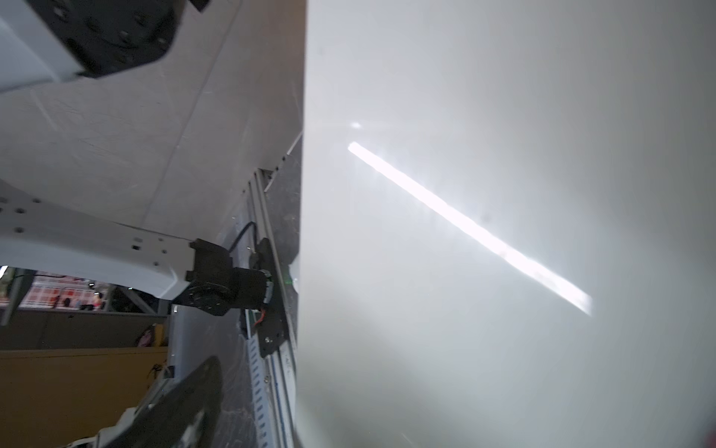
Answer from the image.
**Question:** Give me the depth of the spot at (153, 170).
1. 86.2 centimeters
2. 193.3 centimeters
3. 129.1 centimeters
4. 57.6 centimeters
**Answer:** 4. 57.6 centimeters

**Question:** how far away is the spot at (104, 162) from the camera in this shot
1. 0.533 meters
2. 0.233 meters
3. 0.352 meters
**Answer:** 1. 0.533 meters

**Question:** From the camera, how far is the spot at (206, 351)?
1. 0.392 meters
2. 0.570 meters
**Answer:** 2. 0.570 meters

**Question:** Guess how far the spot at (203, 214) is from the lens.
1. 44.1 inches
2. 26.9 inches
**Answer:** 2. 26.9 inches

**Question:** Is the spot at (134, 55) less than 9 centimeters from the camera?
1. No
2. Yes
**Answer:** 1. No

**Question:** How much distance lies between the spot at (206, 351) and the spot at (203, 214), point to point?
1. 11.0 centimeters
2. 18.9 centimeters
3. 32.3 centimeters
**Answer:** 3. 32.3 centimeters

